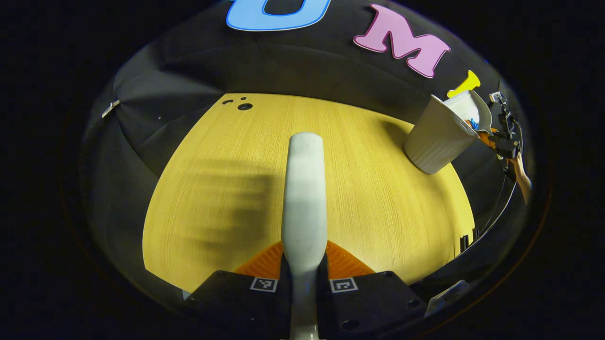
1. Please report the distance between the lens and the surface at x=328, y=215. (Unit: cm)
28.2 centimeters
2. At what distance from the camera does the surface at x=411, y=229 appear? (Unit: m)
0.273 meters
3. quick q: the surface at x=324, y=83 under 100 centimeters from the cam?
yes
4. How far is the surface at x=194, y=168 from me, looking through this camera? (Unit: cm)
29.3 centimeters
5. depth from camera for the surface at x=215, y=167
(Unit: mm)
304 millimeters
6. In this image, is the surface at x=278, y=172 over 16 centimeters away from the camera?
yes
